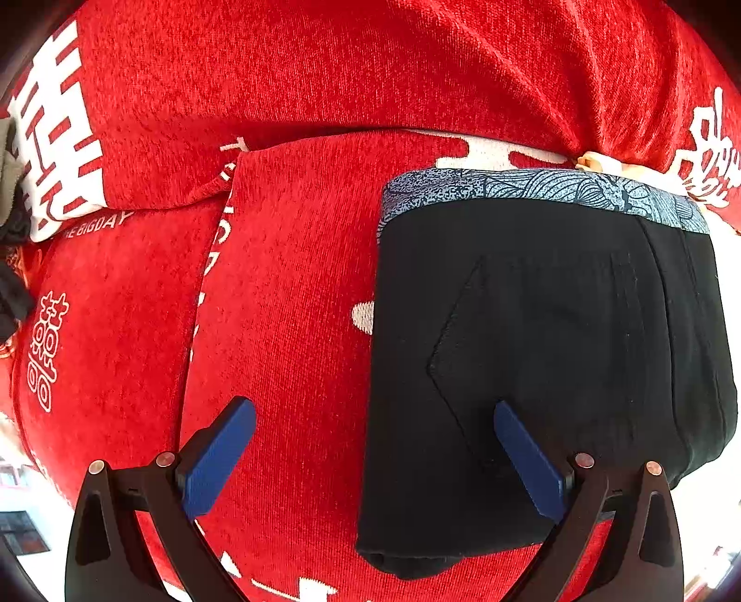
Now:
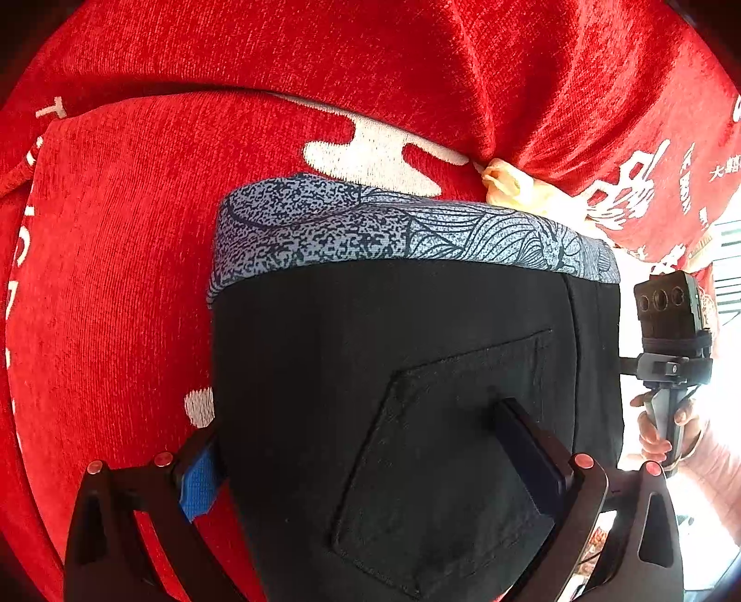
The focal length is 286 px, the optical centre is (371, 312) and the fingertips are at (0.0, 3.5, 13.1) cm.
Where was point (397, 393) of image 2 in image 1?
[481, 269]
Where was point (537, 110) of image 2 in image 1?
[589, 98]
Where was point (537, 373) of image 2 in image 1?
[622, 284]
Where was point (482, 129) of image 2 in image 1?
[556, 126]
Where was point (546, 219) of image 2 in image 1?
[611, 173]
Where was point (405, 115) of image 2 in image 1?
[499, 129]
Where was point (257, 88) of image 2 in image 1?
[393, 126]
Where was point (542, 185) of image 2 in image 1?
[632, 168]
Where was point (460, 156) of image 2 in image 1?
[557, 155]
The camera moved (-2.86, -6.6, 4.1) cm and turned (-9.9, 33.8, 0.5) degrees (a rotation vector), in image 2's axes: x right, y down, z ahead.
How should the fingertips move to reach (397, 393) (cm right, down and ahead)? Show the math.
In image 1: (481, 269)
Lens distortion: small
Without the rotation = (481, 269) rotated by (9.9, -33.8, -0.5) degrees = (306, 218)
Shift in y = 218 − 393 = -175 px
Pixels from centre = 218 − 312 = -94 px
Depth = (focal length × move down − pixels from centre × move ahead) / shift = (286 × (-6.6) − (-94) × 4.1) / (-175) = (-1887.6 − (-385.4)) / (-175) = -1502.2 / (-175) = 8.6 cm
Right of the camera = (x − centre x) × depth / focal length = (397 − 371) × 8.6 / 286 = 0.8 cm
Down from the camera = (y − centre y) × depth / focal length = (393 − 312) × 8.6 / 286 = 2.4 cm
From the fingertips = (right, down, depth) − fingertips = (0.8, 2.4, 8.6) − (0.0, 3.5, 13.1) = (0.8, -1.1, -4.5) cm
Between the fingers? no
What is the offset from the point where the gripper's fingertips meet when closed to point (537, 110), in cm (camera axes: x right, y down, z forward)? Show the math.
In image 1: (589, 98)
Lens distortion: too large to triangulate
Depth ≈ 13.2 cm
Right of the camera ≈ 11.3 cm
Down from the camera ≈ -13.7 cm
From the fingertips = (right, down, depth) − fingertips = (11.3, -13.7, 13.2) − (0.0, 3.5, 13.1) = (11.3, -17.2, 0.1) cm
Between the fingers? no
